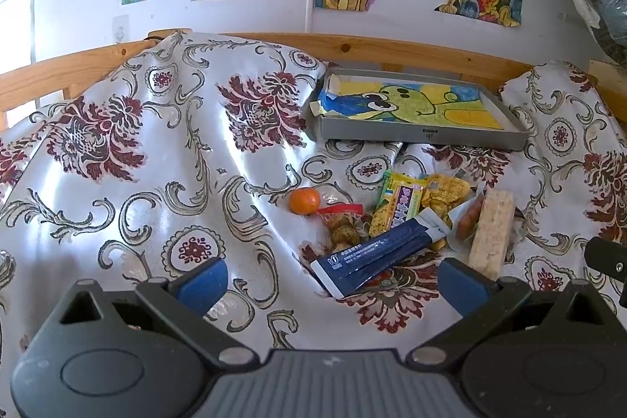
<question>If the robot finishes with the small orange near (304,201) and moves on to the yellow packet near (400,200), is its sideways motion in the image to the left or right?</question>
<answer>right</answer>
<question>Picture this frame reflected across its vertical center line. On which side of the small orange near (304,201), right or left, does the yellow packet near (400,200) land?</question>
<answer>left</answer>
